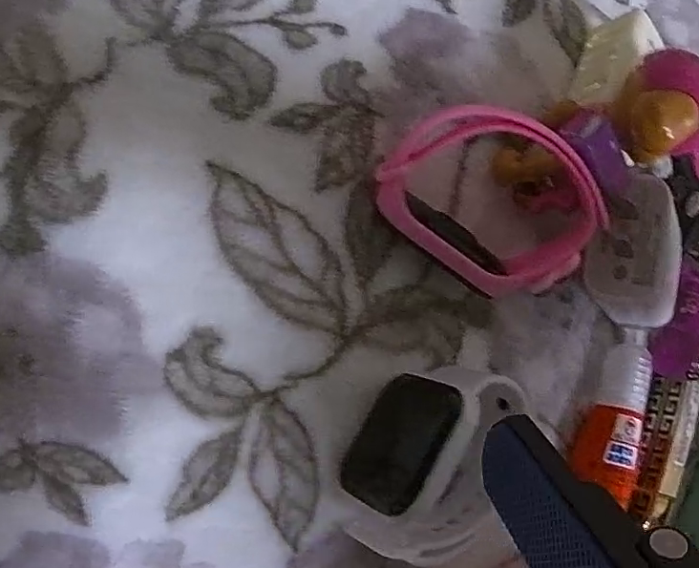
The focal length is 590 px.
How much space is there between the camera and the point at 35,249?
131 mm

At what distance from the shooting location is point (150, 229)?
0.14 meters

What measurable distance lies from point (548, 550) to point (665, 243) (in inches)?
4.46

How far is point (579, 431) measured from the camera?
0.19m

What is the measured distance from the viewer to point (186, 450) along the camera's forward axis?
143 millimetres

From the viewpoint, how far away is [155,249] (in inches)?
5.66

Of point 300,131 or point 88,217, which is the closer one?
point 88,217

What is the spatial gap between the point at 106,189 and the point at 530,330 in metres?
0.14

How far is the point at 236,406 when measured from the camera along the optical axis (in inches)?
5.87

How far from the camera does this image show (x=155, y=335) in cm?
14.2

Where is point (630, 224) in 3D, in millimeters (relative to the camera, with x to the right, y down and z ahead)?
(90, -17, 171)

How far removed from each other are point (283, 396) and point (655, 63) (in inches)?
5.72

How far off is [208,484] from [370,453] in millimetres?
43

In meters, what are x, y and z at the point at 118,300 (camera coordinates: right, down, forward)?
(-0.057, 0.005, 0.139)

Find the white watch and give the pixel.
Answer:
(415, 449)

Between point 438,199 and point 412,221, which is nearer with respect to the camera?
point 412,221

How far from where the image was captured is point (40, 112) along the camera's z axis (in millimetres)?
133

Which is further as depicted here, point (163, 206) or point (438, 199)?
point (438, 199)
